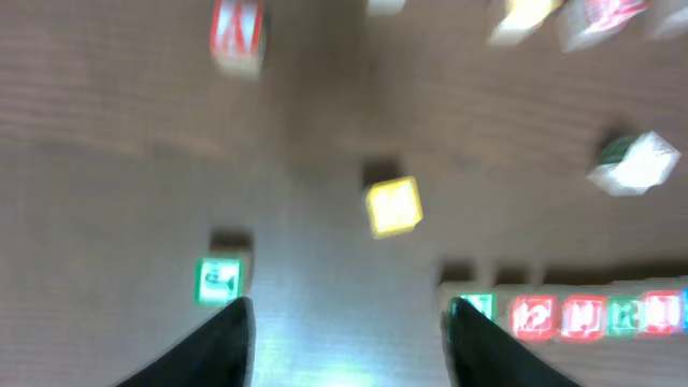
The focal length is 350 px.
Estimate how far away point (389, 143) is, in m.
0.268
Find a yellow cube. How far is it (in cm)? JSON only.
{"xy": [392, 200], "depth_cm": 23.7}
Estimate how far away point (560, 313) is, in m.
0.254
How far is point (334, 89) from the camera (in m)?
0.264
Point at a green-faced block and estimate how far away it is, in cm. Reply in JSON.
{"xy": [625, 305], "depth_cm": 25.4}
